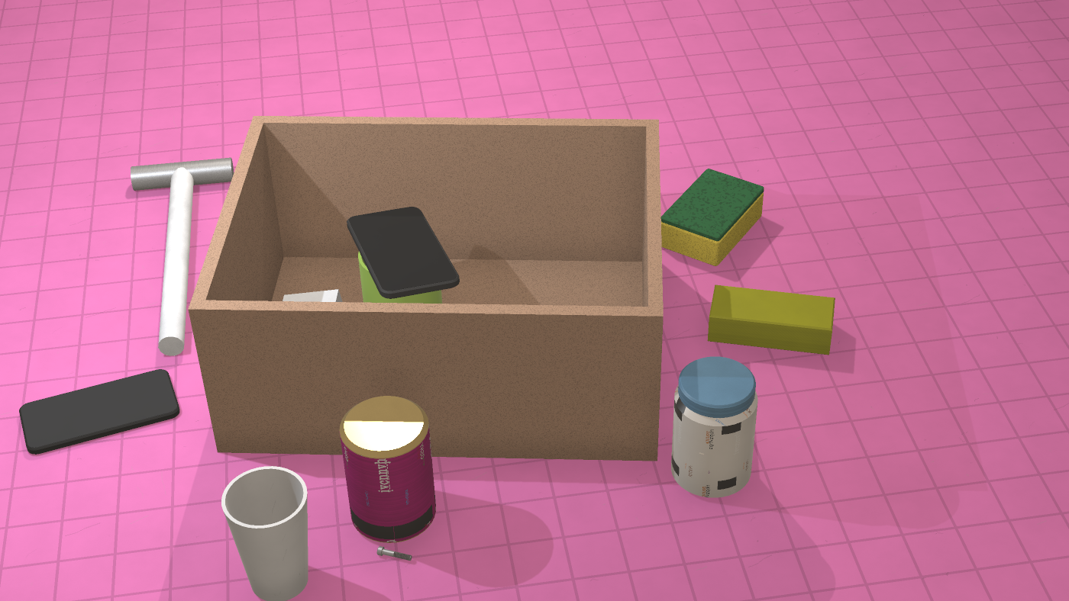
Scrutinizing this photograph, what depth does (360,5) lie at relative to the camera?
2.094 metres

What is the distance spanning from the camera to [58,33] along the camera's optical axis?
2.054m

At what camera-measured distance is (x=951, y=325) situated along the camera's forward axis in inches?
61.88

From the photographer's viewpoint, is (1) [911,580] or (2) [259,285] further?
(2) [259,285]

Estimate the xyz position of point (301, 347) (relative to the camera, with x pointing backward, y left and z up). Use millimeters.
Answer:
(-1368, 200, -40)

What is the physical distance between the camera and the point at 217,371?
4.561 ft

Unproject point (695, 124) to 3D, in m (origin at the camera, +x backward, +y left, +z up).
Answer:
(-1.859, -0.188, 0.205)

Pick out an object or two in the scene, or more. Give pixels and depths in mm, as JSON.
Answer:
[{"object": "bolt", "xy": [392, 554], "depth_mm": 1348}, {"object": "block", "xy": [771, 319], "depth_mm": 1532}]

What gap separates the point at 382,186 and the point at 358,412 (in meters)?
0.349

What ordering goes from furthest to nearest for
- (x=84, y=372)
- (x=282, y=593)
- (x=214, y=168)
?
(x=214, y=168)
(x=84, y=372)
(x=282, y=593)

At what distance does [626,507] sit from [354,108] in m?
0.716

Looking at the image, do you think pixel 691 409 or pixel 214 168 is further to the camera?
pixel 214 168

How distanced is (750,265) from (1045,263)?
0.304 meters

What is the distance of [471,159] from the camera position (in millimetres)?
1584

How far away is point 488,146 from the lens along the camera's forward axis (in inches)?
61.95

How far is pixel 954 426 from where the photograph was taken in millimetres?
1461

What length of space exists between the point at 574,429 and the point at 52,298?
584 mm

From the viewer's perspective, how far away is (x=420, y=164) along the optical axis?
159.1 cm
